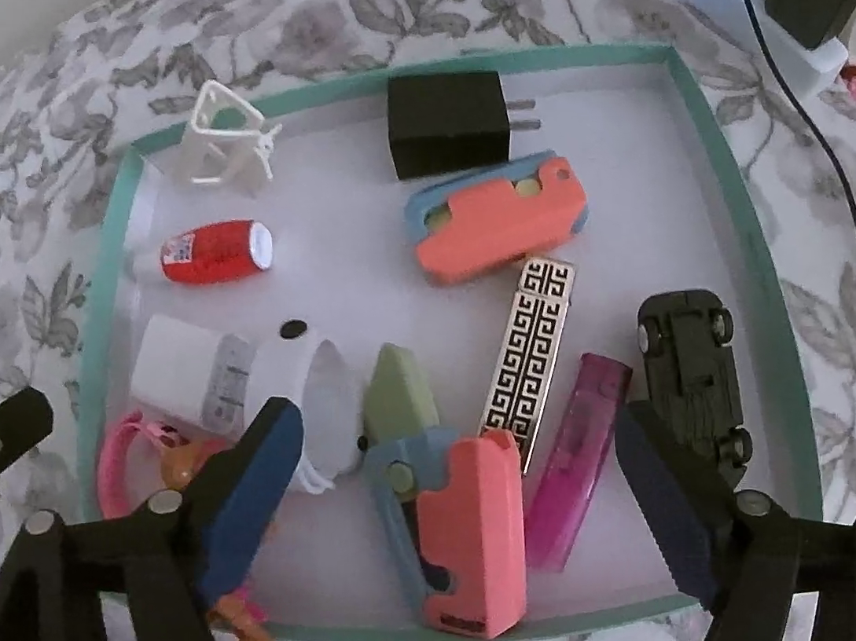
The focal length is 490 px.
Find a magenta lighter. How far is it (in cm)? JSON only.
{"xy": [576, 458], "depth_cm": 15.4}
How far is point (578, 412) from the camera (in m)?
0.160
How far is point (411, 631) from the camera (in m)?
0.132
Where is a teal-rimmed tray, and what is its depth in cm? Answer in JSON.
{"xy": [108, 230], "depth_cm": 19.9}
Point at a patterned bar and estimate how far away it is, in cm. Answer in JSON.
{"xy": [529, 356], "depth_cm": 16.5}
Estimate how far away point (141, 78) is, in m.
0.269
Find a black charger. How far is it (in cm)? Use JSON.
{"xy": [446, 124], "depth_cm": 19.4}
